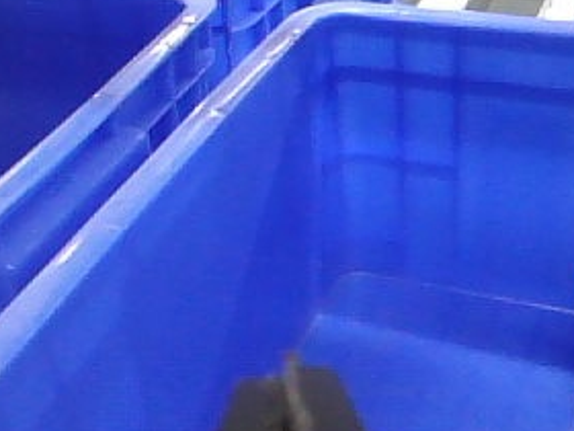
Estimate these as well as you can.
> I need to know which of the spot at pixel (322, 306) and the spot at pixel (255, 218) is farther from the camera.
Checking the spot at pixel (322, 306) against the spot at pixel (255, 218), the farther from the camera turns out to be the spot at pixel (322, 306).
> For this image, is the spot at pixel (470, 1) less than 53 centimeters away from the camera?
No
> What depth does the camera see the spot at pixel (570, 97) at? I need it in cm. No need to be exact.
The range from the camera to the spot at pixel (570, 97) is 47 centimeters.
